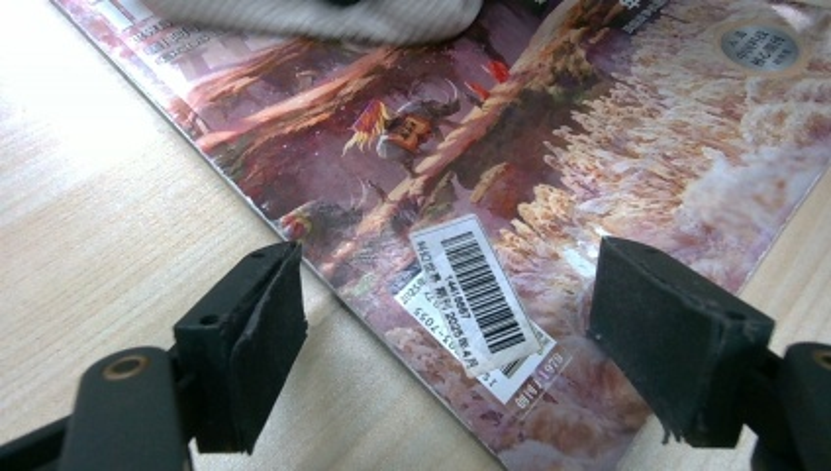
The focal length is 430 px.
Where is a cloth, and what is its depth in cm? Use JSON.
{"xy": [392, 22], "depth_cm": 15.1}
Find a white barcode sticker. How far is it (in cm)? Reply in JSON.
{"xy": [477, 303], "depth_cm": 10.8}
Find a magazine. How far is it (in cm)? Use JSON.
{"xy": [622, 118], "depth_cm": 13.6}
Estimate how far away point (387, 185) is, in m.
0.123
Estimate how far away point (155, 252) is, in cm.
12.0
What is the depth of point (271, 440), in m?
0.097
